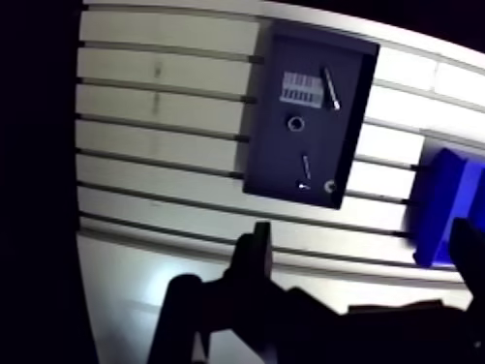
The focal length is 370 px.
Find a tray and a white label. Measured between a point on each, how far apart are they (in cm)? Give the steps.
Tray: pixel (270, 145), depth ≈ 45.8 cm
White label: pixel (298, 88), depth ≈ 43.3 cm
Gap in the image plane ≈ 7.5 cm
Depth gap = 45.8 − 43.3 = 2.5 cm
Total distance = √(gap in the image plane² + depth gap²) = √(7.5² + 2.5²) = 7.9 cm
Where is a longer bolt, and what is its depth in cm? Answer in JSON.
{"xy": [331, 86], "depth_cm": 42.4}
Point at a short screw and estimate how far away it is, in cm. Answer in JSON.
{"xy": [305, 166], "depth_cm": 46.5}
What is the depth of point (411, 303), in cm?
54.9
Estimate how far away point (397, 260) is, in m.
0.534
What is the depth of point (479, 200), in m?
0.493
